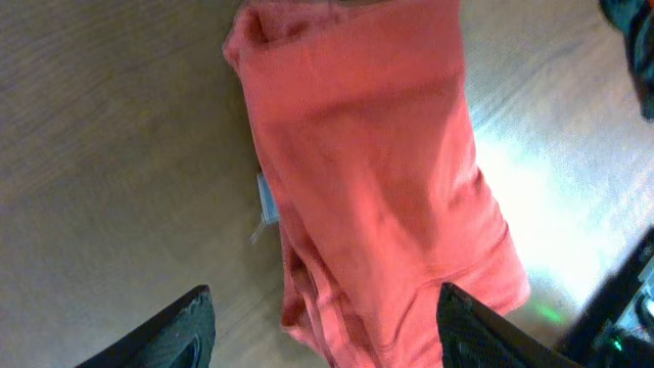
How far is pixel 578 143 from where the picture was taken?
37.1 cm

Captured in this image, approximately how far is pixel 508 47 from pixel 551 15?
7.0 centimetres

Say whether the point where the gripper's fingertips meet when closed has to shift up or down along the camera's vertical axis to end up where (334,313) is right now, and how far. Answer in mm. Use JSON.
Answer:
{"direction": "down", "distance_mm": 51}

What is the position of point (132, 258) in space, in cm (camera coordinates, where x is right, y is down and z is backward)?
(-11.5, 4.3, -19.3)

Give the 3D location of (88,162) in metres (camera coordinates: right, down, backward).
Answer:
(-0.130, -0.012, -0.178)

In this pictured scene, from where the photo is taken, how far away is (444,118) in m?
0.204

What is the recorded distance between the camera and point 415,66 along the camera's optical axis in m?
0.197

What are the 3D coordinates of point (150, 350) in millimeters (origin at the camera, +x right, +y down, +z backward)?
(-35, 32, -64)

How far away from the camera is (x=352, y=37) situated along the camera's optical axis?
0.608ft

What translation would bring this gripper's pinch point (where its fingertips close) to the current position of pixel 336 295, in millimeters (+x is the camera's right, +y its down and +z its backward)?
(6, 39, -121)

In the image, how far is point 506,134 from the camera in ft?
1.042

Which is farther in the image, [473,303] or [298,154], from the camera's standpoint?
[298,154]

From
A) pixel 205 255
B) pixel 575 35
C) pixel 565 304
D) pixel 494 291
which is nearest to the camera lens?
pixel 205 255

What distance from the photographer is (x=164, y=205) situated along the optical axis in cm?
19.7

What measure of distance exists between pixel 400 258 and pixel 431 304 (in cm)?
5.2

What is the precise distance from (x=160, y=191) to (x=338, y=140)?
10.9 centimetres

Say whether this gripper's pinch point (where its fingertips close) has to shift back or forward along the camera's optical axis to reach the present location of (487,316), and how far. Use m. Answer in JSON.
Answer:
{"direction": "back", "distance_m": 0.023}

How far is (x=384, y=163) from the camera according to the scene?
20.3 cm

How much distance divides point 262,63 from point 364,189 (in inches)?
3.63

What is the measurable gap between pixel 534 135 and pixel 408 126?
21.0 cm

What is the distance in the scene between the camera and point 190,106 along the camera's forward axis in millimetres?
197

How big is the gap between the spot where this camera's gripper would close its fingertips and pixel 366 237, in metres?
0.113

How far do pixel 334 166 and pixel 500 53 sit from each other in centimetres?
21.4

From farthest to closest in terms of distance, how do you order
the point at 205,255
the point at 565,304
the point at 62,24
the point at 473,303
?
the point at 565,304
the point at 205,255
the point at 62,24
the point at 473,303

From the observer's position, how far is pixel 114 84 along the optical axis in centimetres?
17.9

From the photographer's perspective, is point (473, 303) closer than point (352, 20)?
Yes

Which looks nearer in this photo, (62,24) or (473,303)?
(473,303)
